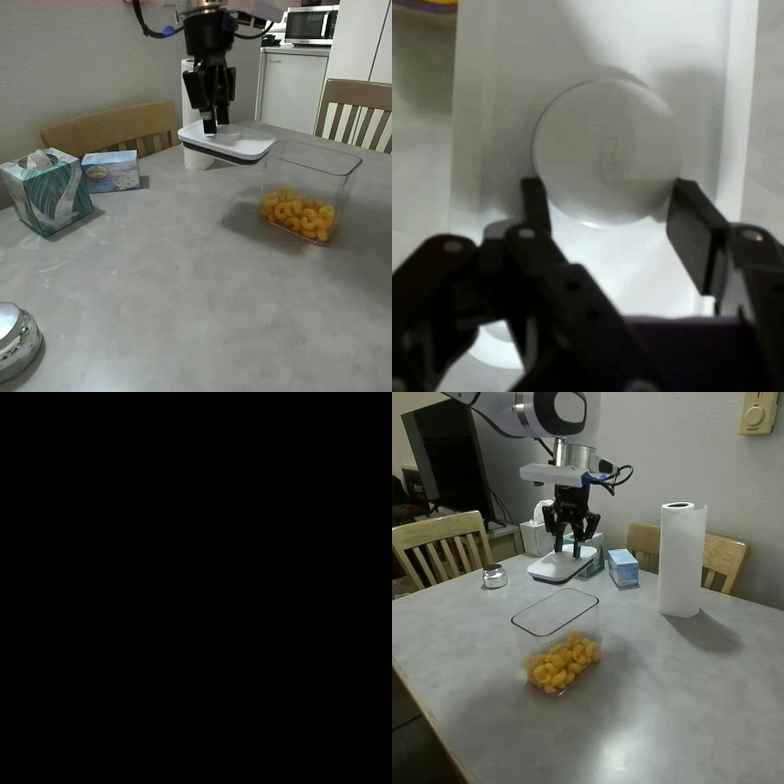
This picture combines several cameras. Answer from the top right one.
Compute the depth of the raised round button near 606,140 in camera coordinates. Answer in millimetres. Around 173 millimetres.
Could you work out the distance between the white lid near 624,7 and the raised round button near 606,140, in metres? Straight line: 0.050 metres.
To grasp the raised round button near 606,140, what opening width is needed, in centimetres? Maybe 5.3 centimetres.
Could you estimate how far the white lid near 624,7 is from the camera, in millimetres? Looks like 178 millimetres.
